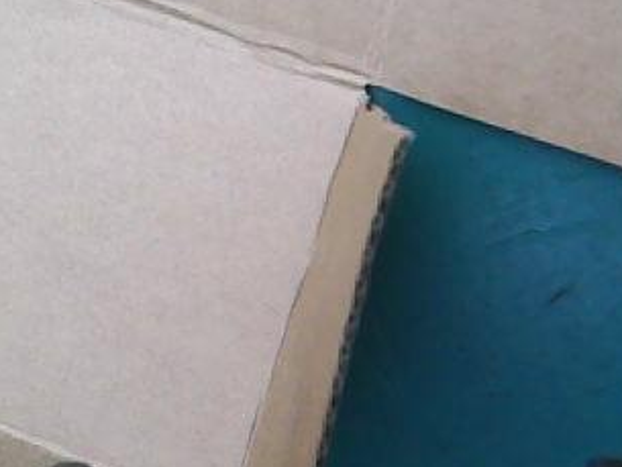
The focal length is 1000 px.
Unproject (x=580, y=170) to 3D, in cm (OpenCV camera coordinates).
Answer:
(5.3, -1.2, 19.9)

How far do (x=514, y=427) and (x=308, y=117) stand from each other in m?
0.080

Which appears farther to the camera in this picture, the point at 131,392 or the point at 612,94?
the point at 131,392

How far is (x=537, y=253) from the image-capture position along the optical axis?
0.206 meters

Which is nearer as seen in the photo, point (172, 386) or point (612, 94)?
point (612, 94)

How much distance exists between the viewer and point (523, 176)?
203 millimetres

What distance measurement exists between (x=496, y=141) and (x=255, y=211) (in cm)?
5.5

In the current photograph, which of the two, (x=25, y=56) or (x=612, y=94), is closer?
(x=612, y=94)

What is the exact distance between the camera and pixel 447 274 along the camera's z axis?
0.698 feet

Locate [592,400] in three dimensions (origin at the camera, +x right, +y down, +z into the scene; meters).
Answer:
(0.059, 0.035, 0.211)

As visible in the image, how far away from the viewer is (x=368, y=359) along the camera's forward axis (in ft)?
0.738

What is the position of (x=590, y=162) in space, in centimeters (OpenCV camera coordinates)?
(5.5, -1.4, 19.8)

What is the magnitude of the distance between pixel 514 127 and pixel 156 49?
7.8 centimetres

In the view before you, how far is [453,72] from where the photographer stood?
20.0 cm

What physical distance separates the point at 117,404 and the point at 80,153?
63 mm

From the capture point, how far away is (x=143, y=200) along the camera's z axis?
0.229m

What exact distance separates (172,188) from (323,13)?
5.3 cm

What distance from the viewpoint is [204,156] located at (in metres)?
0.221

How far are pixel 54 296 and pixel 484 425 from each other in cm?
10.7

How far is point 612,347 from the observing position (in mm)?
207

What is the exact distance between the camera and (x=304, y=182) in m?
0.215
